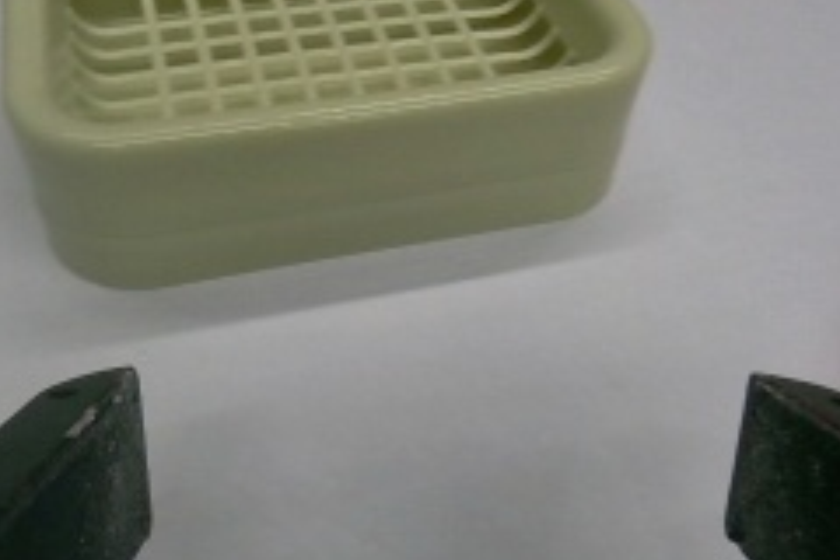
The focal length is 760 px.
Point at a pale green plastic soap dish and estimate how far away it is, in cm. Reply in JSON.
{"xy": [225, 57], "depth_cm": 16.8}
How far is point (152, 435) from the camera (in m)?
0.13
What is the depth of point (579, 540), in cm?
12.2
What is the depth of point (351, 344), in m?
0.14
